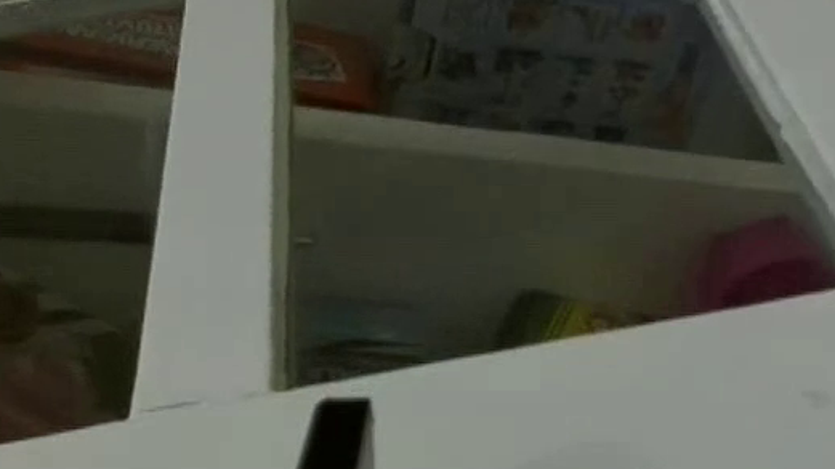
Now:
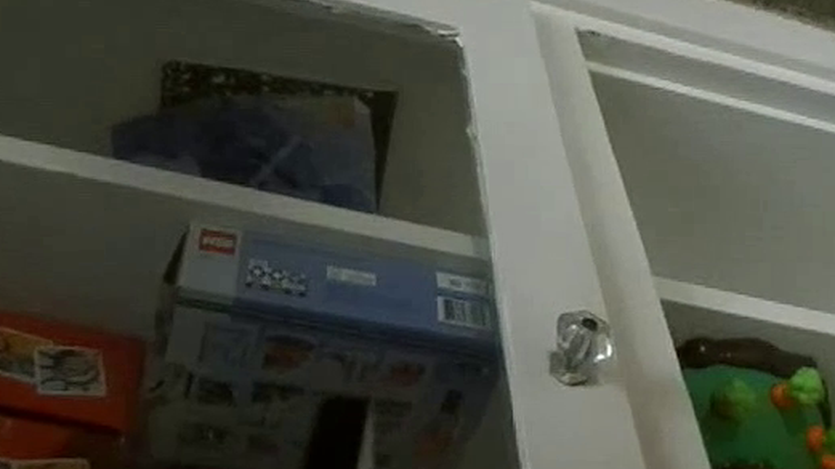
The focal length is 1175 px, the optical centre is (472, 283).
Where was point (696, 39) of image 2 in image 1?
out of view
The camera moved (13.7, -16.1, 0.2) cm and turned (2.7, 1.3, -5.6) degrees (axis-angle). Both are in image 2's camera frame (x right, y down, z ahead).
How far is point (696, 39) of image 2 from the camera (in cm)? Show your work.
Same point in image 1: out of view, so can't triangulate
Depth by eye ≈ 101.7 cm
